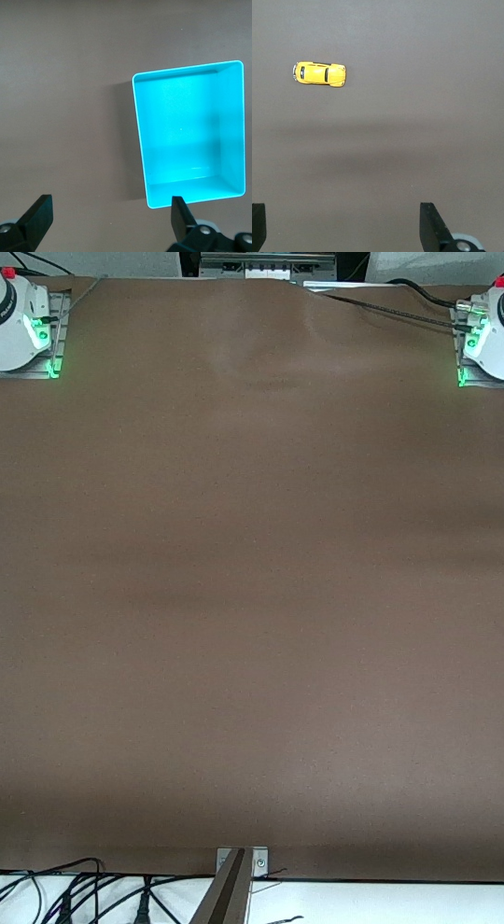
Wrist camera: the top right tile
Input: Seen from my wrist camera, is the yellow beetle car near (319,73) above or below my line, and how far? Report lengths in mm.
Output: In the gripper's frame, the yellow beetle car near (319,73) sits relative to its pointing line, up or down, at 101 mm up.
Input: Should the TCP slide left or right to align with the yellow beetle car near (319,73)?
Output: The lateral correction needed for the yellow beetle car near (319,73) is to the left.
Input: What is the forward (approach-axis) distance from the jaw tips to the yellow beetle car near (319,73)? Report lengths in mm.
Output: In the gripper's forward direction, the gap from the tips to the yellow beetle car near (319,73) measures 394 mm.
